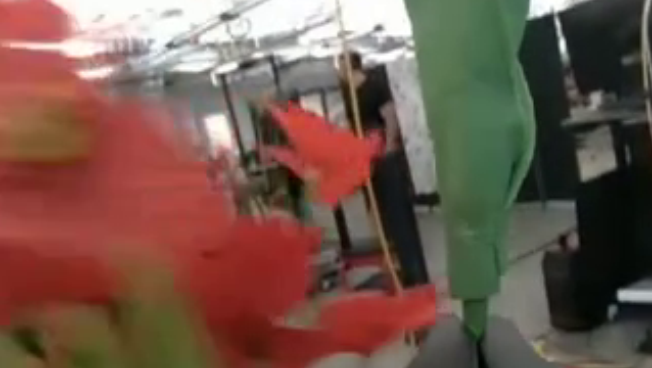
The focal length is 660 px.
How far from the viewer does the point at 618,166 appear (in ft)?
9.363

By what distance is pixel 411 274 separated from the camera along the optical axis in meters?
3.102

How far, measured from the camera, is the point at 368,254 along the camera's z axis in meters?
4.015

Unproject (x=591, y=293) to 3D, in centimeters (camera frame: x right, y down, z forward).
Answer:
(117.8, 48.1, 276.2)

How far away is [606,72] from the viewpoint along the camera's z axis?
274.4 centimetres

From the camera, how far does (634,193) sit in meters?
2.809

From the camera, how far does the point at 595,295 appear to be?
2.761 metres

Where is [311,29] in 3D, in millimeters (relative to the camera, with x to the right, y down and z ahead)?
(-76, -1065, 4732)

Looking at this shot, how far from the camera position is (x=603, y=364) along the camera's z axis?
2380mm

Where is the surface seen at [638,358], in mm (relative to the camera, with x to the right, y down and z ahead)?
(1208, 672, 2365)

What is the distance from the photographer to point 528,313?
121.73 inches

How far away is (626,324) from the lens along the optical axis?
106.81 inches
